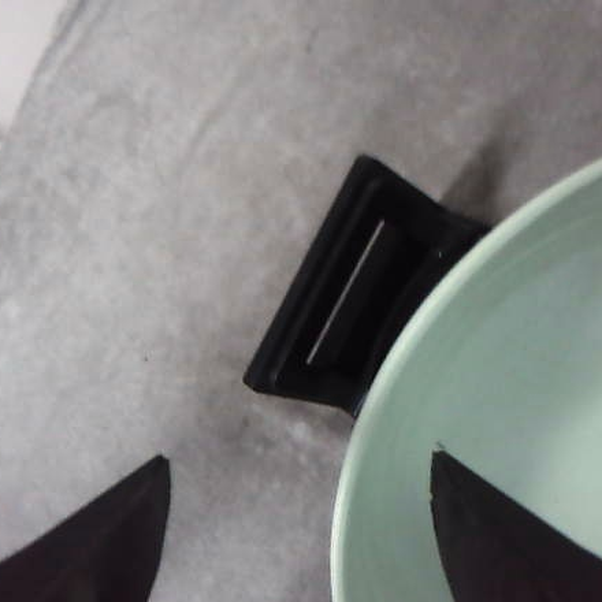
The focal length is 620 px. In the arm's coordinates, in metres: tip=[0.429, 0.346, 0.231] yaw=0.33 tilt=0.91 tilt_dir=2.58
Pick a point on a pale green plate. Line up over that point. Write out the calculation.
Pale green plate: pixel (561, 361)
Where the gripper would land: (361, 479)
Offset right in the image ≈ 0.028 m
Offset up in the image ≈ 0.036 m
Image right, in the arm's axes = (cos(yaw), sin(yaw)) = (cos(0.33), sin(0.33)) = (0.946, 0.324)
Image up, in the arm's axes = (-sin(yaw), cos(yaw)) = (-0.324, 0.946)
Move = offset right · image right + offset up · image up = 0.028 · (0.946, 0.324) + 0.036 · (-0.324, 0.946) = (0.015, 0.043) m
Target = tip + move = (0.429, 0.346) + (0.015, 0.043) = (0.444, 0.389) m
Length of the move = √(0.015² + 0.043²) = 0.046 m
Lined up already (within 0.02 m)? 0.046 ≥ 0.02, so no
